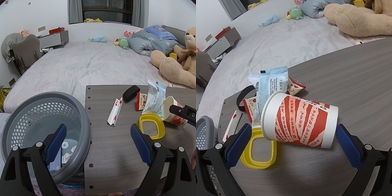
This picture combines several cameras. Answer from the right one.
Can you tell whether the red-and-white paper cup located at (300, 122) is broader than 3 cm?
Yes
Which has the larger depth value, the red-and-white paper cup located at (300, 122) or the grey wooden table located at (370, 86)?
The grey wooden table
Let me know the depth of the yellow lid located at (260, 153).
15.4 cm
